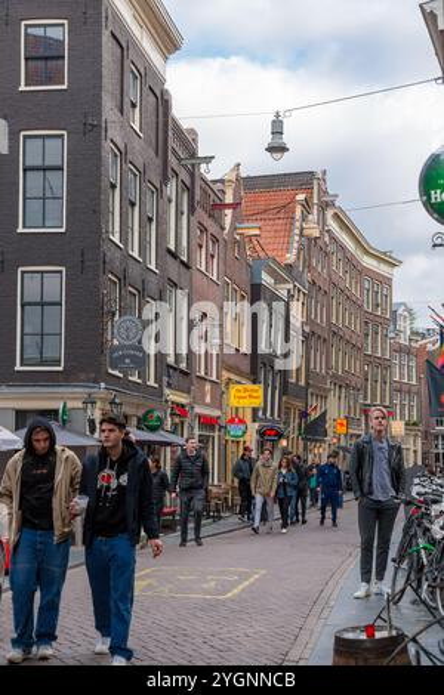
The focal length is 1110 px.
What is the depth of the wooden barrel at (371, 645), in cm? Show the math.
Opposite edges: (332, 645), (407, 644)
True size: about 36.6 cm
Size in pixels = sqrt((407 - 332)^2 + (645 - 644)^2) = 75 px
Distance = focal length * true size / size in pixels = 1110 * 36.6 / 75 = 541.7 cm
